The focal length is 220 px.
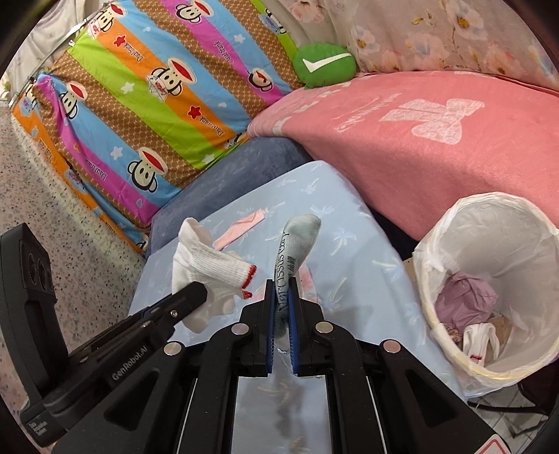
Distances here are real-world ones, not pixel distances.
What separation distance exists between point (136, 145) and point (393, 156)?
3.335 feet

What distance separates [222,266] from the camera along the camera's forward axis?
14.7cm

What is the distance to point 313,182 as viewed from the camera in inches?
18.00

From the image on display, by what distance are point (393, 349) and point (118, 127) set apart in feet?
3.702

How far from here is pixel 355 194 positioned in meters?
0.384

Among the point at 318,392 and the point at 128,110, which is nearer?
the point at 318,392

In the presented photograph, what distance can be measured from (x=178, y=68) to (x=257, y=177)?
68.1cm

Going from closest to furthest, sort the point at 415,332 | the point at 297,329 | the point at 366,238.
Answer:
the point at 297,329 < the point at 415,332 < the point at 366,238

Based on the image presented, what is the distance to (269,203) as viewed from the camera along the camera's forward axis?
19.02 inches

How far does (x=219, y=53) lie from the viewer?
742 millimetres

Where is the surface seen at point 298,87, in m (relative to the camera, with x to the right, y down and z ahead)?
(0.103, -0.862, 1.047)

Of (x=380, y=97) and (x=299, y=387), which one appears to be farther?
(x=380, y=97)

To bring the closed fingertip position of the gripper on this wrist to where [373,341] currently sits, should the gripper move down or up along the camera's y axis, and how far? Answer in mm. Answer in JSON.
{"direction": "down", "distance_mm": 76}

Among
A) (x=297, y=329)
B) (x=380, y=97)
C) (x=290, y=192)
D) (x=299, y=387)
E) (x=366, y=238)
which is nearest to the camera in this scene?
(x=297, y=329)

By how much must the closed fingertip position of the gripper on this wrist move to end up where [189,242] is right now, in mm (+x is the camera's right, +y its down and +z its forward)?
(-69, -31, 21)

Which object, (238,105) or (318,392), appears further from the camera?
(238,105)

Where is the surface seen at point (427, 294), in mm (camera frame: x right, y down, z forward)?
(151, 62, 181)

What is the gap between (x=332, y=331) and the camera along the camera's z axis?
75 millimetres

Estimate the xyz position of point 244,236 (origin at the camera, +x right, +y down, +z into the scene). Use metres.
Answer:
(-0.075, 0.003, 0.443)

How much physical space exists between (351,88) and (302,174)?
0.571m

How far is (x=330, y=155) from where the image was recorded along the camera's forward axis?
58.8cm

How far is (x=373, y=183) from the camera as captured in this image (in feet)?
1.611

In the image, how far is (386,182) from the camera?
0.440 metres

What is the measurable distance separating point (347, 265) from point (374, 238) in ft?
0.184

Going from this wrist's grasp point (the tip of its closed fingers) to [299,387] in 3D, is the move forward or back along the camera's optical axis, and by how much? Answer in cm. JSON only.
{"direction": "forward", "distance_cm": 6.6}

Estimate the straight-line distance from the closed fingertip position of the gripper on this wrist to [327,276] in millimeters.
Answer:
167

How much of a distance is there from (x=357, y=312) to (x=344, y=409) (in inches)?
8.09
